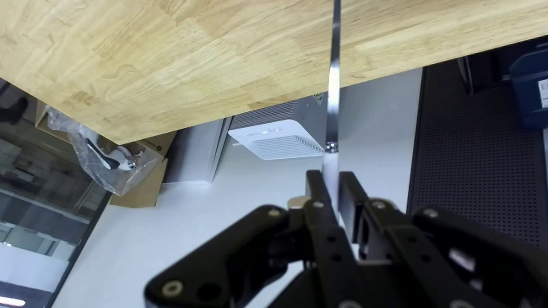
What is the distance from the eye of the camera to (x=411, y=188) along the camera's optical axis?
94.7cm

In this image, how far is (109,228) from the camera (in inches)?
88.44

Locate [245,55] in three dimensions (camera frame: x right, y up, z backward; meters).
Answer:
(-0.049, 0.168, -0.526)

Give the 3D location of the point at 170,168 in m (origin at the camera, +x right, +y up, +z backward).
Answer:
(-0.629, -0.077, -1.879)

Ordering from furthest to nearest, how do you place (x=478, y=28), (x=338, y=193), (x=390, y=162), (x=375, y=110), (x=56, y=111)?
1. (x=56, y=111)
2. (x=375, y=110)
3. (x=390, y=162)
4. (x=478, y=28)
5. (x=338, y=193)

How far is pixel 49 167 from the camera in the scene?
119.97 inches

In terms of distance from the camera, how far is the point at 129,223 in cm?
208.4

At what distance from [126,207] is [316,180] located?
235.9 centimetres

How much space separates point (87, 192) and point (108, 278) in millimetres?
1430

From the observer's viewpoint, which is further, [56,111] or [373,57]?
[56,111]

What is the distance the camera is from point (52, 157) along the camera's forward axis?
3098mm

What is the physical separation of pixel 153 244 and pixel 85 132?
2.975 feet

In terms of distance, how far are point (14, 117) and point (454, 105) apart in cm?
351.2

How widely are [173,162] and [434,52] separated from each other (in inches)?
66.48

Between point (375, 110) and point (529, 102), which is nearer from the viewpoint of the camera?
point (529, 102)

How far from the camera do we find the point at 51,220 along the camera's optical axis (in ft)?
9.44

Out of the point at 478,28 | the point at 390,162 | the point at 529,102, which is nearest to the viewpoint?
the point at 478,28

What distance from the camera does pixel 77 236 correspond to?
276.0 centimetres

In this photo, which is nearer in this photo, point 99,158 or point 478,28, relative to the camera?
point 478,28

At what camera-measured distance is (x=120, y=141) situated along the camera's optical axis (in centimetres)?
109.2

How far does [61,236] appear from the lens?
2.73m

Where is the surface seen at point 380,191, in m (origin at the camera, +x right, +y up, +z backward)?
(0.338, -0.115, -1.012)

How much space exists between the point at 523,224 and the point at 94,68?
1043 mm
